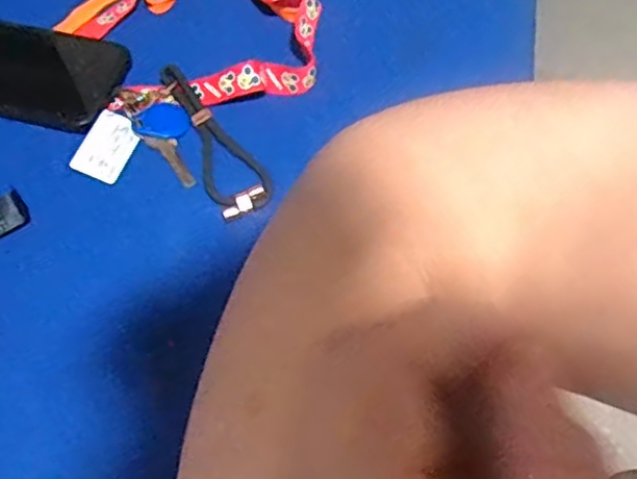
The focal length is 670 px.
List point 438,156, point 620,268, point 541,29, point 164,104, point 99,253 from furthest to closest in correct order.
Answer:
point 541,29 > point 164,104 > point 99,253 > point 438,156 > point 620,268

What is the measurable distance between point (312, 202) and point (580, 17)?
4.789 ft

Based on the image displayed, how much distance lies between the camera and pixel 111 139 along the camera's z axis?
441 millimetres

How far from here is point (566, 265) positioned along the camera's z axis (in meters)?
0.173

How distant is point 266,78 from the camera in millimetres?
459

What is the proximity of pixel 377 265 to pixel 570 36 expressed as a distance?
4.675ft

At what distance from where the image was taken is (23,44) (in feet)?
1.581

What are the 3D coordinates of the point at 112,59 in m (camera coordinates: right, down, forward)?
(-0.146, -0.127, 0.474)

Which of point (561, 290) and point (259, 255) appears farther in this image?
point (259, 255)

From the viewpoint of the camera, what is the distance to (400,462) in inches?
4.71

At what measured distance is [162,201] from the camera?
0.422 m

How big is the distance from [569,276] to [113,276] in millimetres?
296

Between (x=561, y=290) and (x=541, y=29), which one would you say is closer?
(x=561, y=290)

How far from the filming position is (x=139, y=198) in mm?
424

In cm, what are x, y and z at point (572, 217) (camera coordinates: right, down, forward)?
(6.5, -0.6, 17.1)

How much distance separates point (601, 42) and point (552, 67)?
0.149m

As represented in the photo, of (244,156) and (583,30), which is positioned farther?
(583,30)

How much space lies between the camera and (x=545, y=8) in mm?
1455

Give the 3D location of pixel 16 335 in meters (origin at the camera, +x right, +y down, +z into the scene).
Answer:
(-0.171, 0.054, 0.377)

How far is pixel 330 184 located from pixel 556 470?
116 millimetres

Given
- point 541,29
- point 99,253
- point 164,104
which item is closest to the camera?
point 99,253

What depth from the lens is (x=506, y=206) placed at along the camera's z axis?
0.185 metres

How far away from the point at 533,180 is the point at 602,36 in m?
1.477
